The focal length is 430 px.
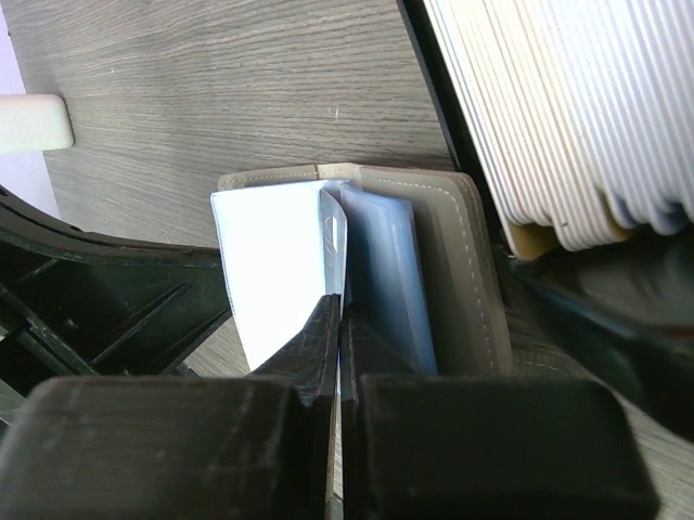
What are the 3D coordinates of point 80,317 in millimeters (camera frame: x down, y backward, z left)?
(23, -165, 105)

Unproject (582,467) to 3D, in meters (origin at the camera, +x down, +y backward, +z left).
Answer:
(0.015, -0.031, -0.017)

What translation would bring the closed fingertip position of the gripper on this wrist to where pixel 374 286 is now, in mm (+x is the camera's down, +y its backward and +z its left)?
(-10, 23, -11)

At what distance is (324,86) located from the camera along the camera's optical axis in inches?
5.96

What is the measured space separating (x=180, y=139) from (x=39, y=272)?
0.114 metres

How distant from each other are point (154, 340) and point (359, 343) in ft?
0.387

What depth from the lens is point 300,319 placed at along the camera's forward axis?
0.175 metres

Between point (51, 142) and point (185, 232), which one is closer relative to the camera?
point (185, 232)

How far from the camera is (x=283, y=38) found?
0.159 m

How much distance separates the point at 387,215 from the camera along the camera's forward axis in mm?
112

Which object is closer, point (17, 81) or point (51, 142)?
point (51, 142)

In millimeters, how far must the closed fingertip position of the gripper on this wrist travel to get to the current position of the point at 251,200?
61

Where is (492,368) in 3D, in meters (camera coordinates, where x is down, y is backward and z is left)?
(0.027, -0.104, -0.036)

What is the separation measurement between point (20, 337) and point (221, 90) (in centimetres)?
13.0

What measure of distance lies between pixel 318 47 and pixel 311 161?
41 mm

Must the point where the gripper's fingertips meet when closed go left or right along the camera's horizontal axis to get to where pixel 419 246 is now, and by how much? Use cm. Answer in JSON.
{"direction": "right", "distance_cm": 2.2}

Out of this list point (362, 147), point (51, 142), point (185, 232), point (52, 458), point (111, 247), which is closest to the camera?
point (52, 458)

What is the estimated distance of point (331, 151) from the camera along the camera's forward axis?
0.518ft

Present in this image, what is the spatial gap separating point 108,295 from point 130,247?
0.073ft

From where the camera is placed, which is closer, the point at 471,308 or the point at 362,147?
the point at 471,308

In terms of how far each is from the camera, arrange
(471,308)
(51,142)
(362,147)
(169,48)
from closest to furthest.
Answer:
(471,308) < (362,147) < (169,48) < (51,142)

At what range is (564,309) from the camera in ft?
0.161

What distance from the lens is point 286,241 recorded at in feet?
0.560

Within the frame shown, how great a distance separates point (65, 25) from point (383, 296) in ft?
1.139

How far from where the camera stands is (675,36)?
0.042m

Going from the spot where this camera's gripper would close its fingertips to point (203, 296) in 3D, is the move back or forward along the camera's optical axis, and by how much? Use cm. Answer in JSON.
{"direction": "forward", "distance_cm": 3.7}

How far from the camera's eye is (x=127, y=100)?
0.898 ft
